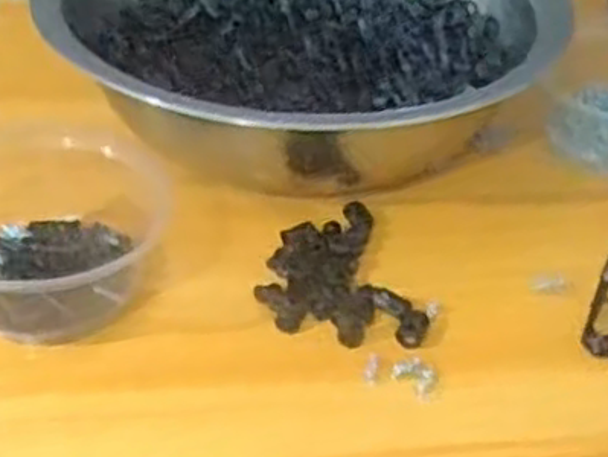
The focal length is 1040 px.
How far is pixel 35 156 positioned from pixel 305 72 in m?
0.21

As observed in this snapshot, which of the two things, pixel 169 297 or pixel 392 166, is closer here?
pixel 169 297

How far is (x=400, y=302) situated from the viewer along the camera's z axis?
21.85 inches

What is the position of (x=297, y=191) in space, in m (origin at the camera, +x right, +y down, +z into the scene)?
(-0.004, -0.022, 0.616)

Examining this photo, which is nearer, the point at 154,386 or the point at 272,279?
the point at 154,386

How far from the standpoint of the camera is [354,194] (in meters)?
0.62

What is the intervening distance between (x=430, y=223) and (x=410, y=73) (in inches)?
5.74

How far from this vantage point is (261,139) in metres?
0.62

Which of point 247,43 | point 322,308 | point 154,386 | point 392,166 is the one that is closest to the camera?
point 154,386

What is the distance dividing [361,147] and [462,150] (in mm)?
76

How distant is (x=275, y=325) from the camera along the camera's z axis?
0.54 m

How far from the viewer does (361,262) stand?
23.00 inches

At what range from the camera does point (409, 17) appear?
0.75 metres

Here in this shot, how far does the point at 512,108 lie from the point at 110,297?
0.29 meters

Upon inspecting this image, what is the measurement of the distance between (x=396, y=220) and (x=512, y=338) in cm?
10.9

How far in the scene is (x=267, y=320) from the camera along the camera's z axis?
0.54m

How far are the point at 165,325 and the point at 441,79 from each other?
0.28 m

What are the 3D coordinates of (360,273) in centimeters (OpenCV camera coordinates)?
(3.1, 2.5, 57.7)

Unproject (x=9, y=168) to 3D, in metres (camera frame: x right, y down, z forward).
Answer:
(-0.177, -0.036, 0.621)

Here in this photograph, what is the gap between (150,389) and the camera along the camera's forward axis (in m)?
0.50

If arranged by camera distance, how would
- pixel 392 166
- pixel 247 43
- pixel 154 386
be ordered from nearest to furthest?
1. pixel 154 386
2. pixel 392 166
3. pixel 247 43

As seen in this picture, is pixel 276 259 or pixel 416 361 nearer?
pixel 416 361

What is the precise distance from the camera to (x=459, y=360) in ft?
1.73
